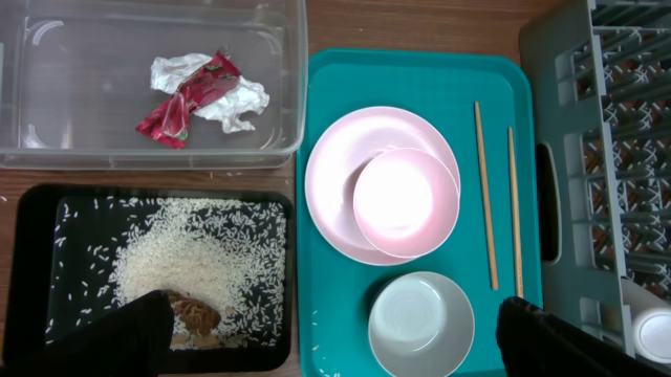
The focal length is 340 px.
1. The grey dish rack at (x=594, y=47) left of the gripper? Answer yes or no.
no
2. The bowl at (x=423, y=319) left of the gripper? Answer yes or no.
no
3. The red wrapper at (x=213, y=80) left of the gripper? Answer yes or no.
yes
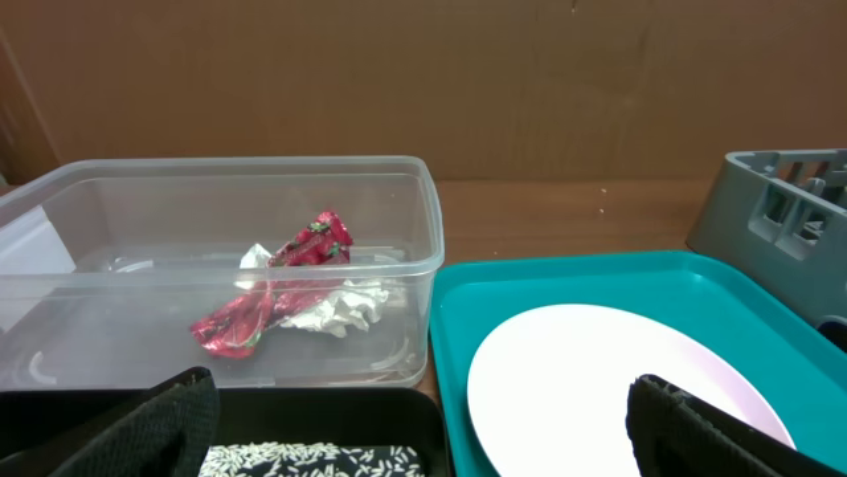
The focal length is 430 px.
4. The white plate at (x=560, y=359) left of the gripper? Answer yes or no.
no
5. The grey dish rack at (x=772, y=223) left of the gripper? Answer yes or no.
no
6. The red wrapper at (x=228, y=331) left of the gripper? Answer yes or no.
yes
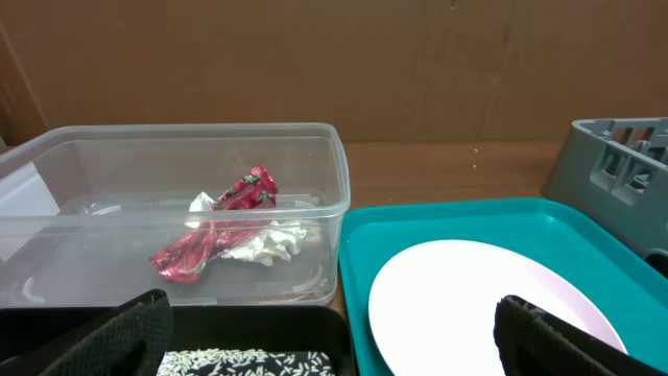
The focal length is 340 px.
7. The red wrapper at (x=180, y=261) left of the gripper? Answer yes or no.
yes
8. The white plate at (x=442, y=283) left of the gripper? Answer yes or no.
no
9. The grey dish rack at (x=609, y=178) left of the gripper? Answer yes or no.
no
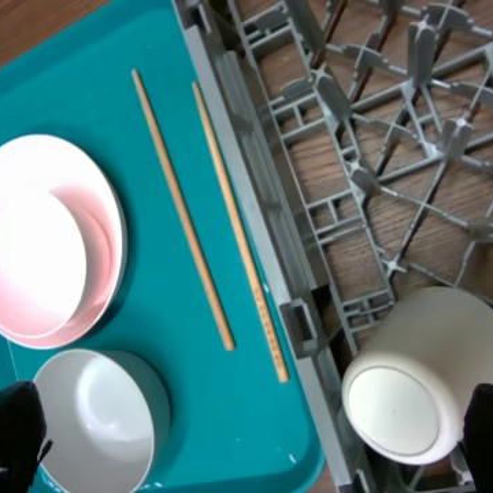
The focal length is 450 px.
10. The white bowl at (x=26, y=286) left of the gripper? Answer yes or no.
yes
11. The dish rack at (x=443, y=97) left of the gripper? Answer yes or no.
no
12. The chopstick at (x=138, y=84) left of the gripper? Answer yes or no.
yes
